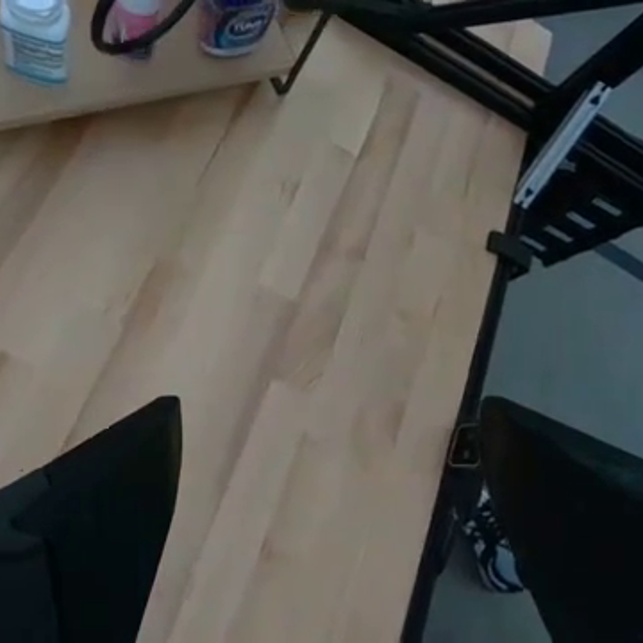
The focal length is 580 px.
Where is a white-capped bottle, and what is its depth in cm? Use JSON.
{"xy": [40, 36], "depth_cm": 43.7}
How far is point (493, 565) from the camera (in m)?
1.432
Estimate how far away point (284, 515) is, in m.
0.511
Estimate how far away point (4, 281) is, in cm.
48.2
